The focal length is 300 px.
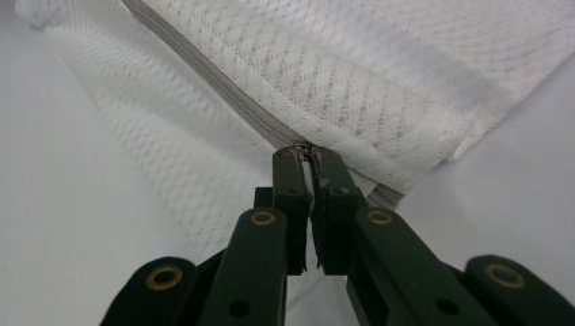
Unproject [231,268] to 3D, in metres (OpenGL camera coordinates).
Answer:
(-0.011, -0.020, -0.057)

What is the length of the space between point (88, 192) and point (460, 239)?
0.18 meters

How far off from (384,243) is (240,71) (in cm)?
9.1

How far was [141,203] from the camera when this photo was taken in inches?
5.95

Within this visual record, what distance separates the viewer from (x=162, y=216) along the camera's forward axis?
0.15m

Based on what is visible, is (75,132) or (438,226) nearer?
(438,226)

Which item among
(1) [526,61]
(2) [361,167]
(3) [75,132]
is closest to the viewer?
(2) [361,167]

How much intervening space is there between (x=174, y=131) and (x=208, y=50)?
47mm

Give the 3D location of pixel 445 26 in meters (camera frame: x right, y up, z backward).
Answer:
(0.074, 0.064, -0.136)

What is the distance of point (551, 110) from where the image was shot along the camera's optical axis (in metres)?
0.12

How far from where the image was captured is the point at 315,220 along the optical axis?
88mm

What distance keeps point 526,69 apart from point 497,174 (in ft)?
0.15

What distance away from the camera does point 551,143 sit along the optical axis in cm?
11.4

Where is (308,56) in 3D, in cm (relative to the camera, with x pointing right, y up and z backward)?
(0.9, 4.3, -11.7)

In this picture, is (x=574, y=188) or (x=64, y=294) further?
(x=64, y=294)

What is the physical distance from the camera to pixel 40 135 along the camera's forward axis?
18.6cm

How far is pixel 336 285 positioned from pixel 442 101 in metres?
0.09

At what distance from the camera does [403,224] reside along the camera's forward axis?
7.0 cm

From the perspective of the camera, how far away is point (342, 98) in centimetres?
10.2

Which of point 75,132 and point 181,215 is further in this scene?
point 75,132

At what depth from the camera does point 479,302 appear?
2.22 inches

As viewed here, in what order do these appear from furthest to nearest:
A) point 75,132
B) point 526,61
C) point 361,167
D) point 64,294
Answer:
point 75,132, point 64,294, point 526,61, point 361,167

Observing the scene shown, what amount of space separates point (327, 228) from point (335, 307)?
5.4 cm
